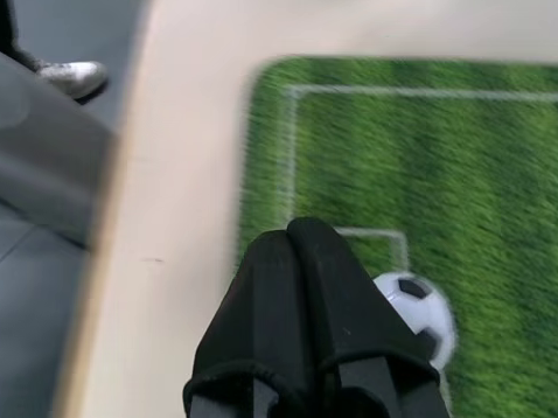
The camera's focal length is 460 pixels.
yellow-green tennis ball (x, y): not in this picture
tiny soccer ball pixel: (417,315)
